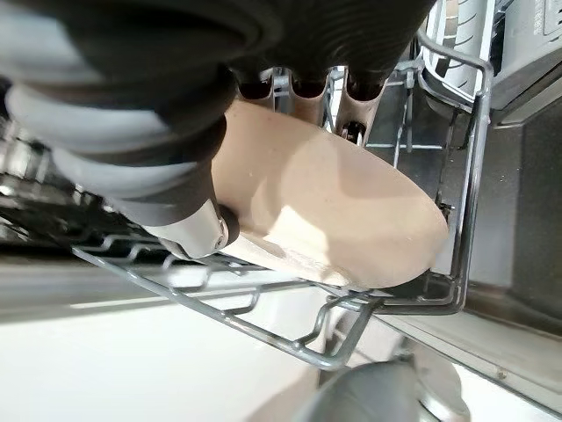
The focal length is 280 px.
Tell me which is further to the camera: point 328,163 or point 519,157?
point 519,157

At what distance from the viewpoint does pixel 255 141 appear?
9.9 centimetres

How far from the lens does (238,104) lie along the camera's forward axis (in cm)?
9.7

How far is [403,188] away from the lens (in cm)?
10.2

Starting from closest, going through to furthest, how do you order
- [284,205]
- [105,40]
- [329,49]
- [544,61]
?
[105,40], [329,49], [284,205], [544,61]

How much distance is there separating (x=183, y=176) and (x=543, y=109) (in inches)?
14.21

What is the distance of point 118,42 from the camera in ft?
0.123

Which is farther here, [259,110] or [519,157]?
[519,157]

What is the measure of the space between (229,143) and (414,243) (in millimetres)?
84

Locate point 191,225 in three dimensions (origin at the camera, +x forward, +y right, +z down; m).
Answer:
(0.083, -0.023, 0.000)

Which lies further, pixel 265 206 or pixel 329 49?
pixel 265 206

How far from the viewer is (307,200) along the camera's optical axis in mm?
104

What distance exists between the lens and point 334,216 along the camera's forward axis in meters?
0.106

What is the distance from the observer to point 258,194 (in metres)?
0.105

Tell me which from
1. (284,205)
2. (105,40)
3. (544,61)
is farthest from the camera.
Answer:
(544,61)

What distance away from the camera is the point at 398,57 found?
84mm

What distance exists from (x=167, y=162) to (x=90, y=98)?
0.017 metres

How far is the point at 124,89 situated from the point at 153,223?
0.135 ft

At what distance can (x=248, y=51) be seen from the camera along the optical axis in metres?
0.054

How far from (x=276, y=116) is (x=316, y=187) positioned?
0.029 meters

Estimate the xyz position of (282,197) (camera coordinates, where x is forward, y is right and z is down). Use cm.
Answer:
(10.4, 0.5, -1.0)

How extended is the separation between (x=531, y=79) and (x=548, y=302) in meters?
0.193

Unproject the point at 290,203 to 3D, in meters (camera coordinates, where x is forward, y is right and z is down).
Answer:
(0.105, 0.008, -0.008)
